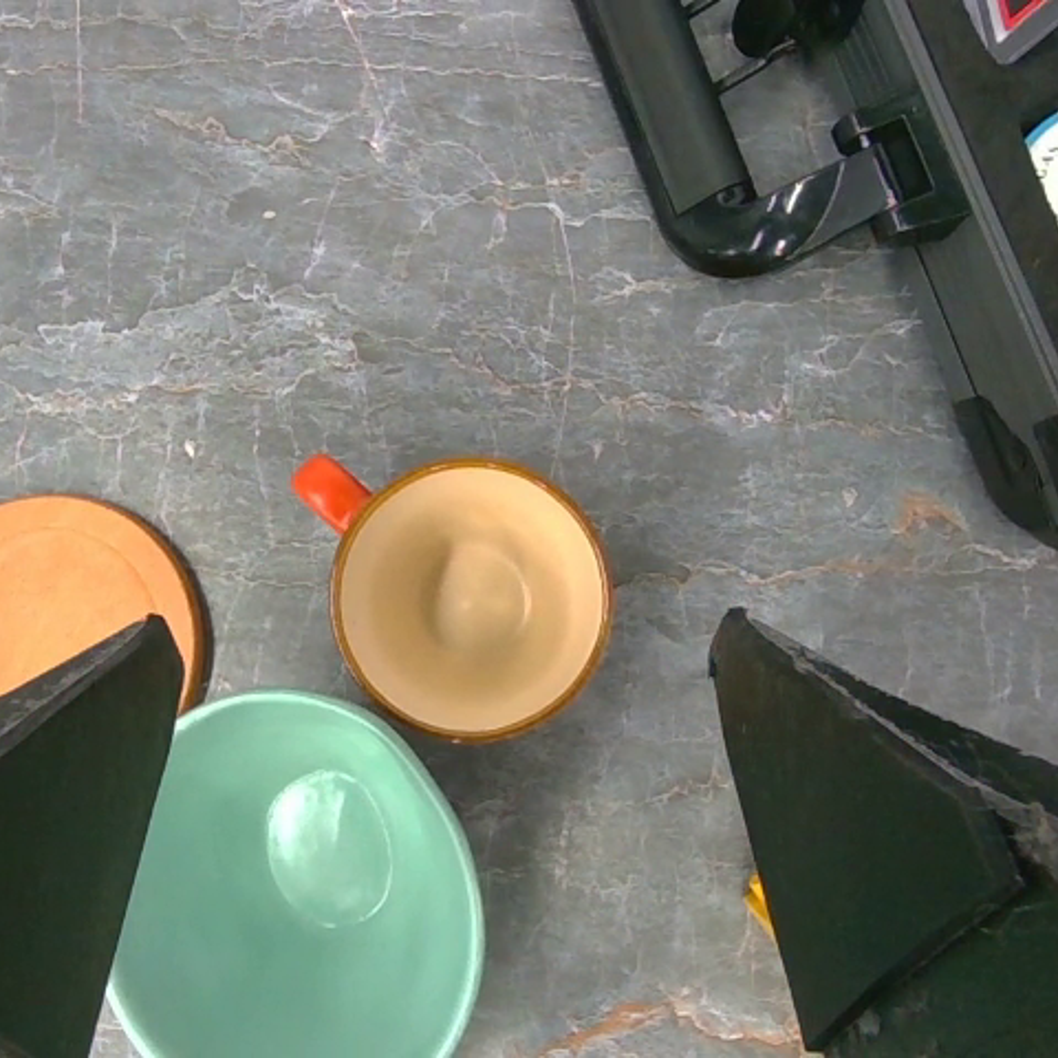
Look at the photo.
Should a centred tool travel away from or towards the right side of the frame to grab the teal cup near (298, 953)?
Away from
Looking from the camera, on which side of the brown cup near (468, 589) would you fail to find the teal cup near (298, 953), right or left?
Right
